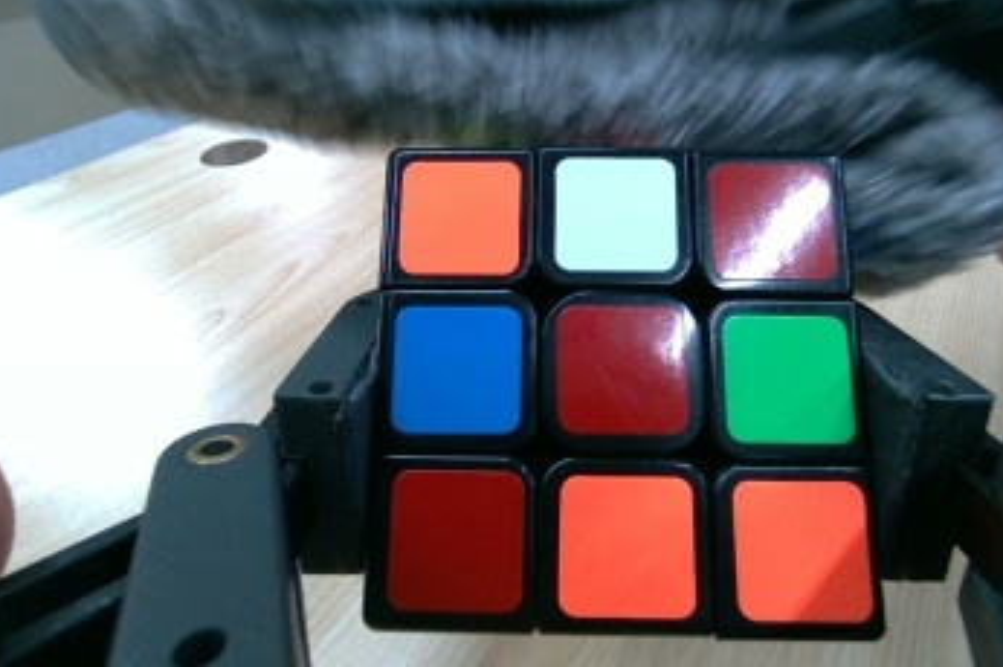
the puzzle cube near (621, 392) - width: 0.06 m
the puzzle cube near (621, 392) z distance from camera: 0.08 m
